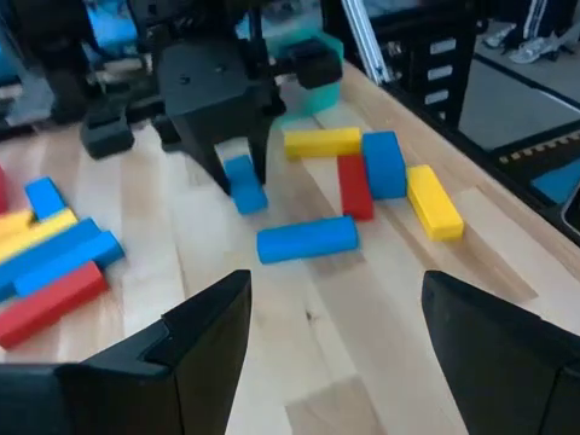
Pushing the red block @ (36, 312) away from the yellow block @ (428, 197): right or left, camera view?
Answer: Left.
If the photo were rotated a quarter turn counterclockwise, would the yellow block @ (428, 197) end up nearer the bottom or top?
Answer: Top.
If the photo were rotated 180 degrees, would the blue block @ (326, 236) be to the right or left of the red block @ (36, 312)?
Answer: Left.
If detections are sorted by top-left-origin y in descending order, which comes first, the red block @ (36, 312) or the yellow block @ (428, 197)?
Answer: The red block.
